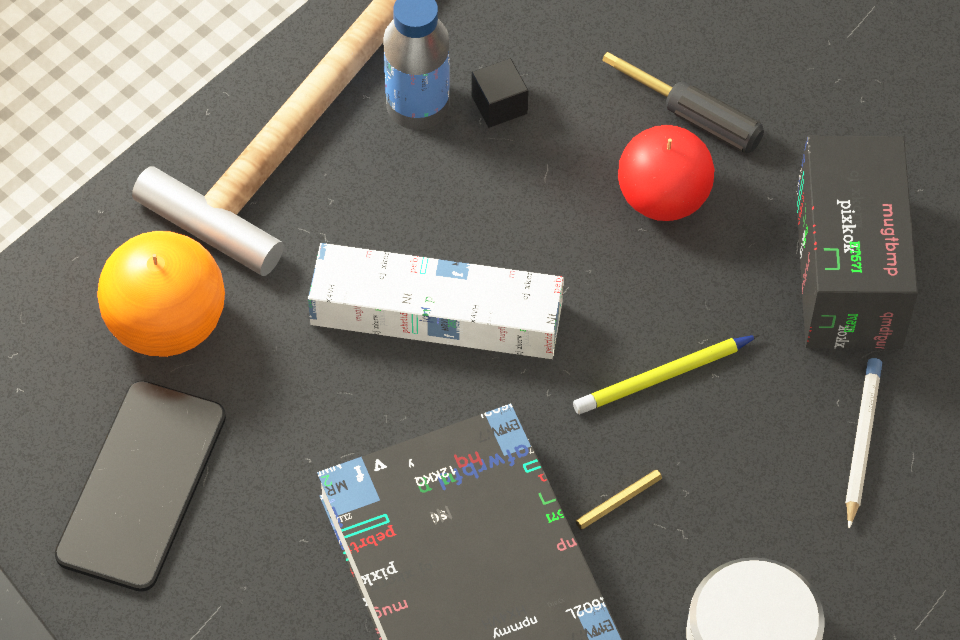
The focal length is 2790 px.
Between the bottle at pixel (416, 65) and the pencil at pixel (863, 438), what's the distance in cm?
40 cm
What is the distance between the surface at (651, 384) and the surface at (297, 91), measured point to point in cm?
33 cm
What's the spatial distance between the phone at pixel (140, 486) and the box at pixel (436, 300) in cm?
23 cm
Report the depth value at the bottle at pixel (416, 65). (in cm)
191 cm
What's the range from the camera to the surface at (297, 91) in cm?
196 cm
